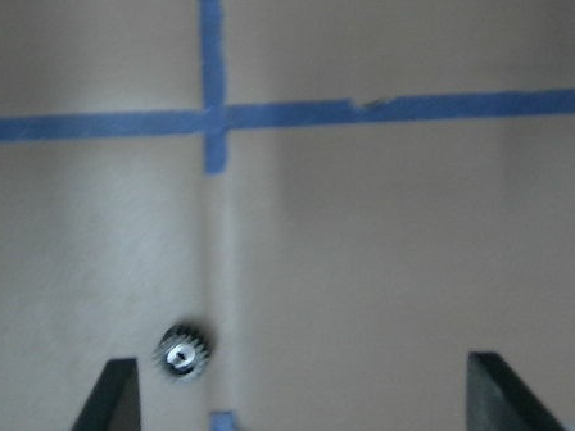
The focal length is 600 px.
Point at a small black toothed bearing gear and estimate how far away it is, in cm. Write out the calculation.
Position in the image: (182, 352)
Edges: (164, 334), (202, 372)
Size in pixels = √((202 - 164)² + (372 - 334)²) = 54 px
True size ≈ 2.3 cm
Distance from the camera = focal length × true size / size in pixels = 600 × 2.3 / 54 = 25.6 cm
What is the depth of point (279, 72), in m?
0.236
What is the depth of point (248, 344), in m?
0.251
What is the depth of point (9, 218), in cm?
24.8
